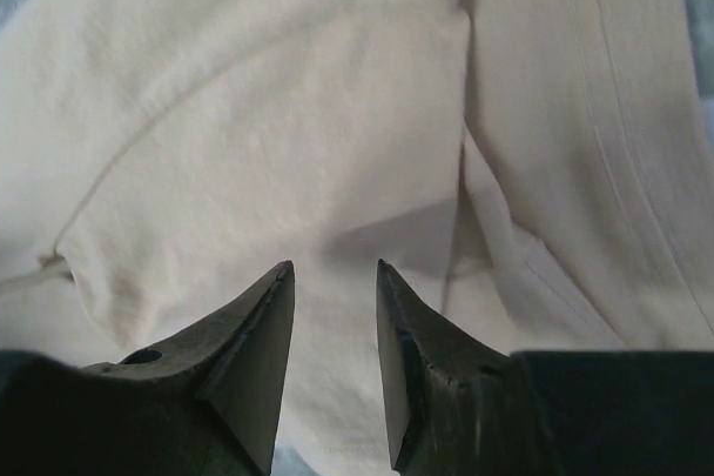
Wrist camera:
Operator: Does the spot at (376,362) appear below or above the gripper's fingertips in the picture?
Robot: Below.
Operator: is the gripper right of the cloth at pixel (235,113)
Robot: Yes.
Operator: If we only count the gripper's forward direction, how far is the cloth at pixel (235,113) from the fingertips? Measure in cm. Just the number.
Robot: 6.0
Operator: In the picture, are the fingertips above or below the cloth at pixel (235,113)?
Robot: Below.
